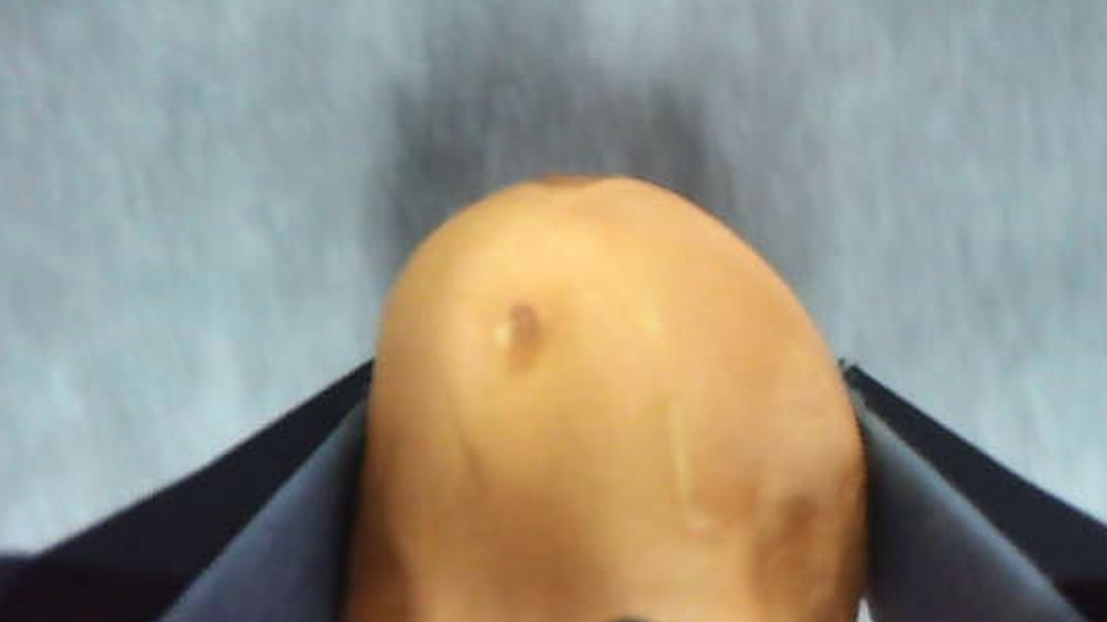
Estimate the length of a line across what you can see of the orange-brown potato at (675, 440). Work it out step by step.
True size ≈ 5.4 cm
Endpoints: (368, 440), (860, 440)
Size in pixels = 860 − 368 = 492 px
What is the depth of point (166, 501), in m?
0.088
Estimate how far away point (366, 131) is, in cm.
14.9
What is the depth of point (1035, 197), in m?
0.145
